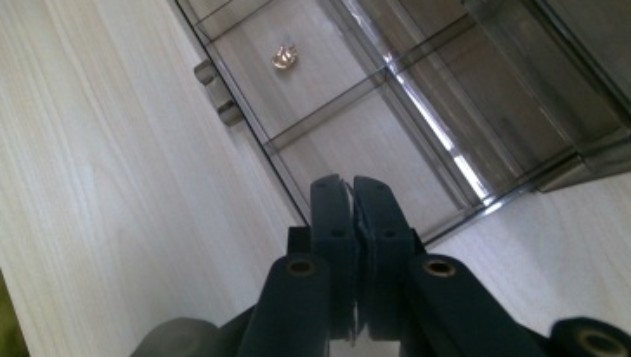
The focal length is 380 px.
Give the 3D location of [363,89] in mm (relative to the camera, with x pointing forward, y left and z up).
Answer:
(187, -24, 44)

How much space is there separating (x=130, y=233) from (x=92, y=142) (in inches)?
2.19

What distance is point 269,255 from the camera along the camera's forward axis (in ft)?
0.60

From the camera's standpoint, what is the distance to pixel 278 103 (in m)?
0.19

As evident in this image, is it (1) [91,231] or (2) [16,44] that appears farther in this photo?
(2) [16,44]

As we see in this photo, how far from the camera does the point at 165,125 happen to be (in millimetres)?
200

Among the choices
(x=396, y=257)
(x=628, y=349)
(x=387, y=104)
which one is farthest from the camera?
(x=387, y=104)

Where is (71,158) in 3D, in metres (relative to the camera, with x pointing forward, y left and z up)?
(0.205, 0.134, 0.011)

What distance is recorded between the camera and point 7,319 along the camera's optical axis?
24.3 centimetres

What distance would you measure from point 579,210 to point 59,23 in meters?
0.29

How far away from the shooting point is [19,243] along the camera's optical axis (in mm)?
202

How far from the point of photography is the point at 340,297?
7.9cm

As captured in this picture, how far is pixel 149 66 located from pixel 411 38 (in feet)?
0.46

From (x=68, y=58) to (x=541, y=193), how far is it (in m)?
0.26

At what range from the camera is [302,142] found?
0.19 m

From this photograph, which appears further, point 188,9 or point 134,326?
point 188,9

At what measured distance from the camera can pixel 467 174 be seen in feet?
0.57

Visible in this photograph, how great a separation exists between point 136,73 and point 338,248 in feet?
0.59

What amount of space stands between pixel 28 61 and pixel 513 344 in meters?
0.27

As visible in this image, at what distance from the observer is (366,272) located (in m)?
0.08

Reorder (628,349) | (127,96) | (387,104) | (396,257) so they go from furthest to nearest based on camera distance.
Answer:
(127,96)
(387,104)
(396,257)
(628,349)

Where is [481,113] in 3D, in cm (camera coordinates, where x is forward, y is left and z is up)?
(17.6, -7.7, 3.0)

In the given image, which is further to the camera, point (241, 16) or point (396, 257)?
point (241, 16)
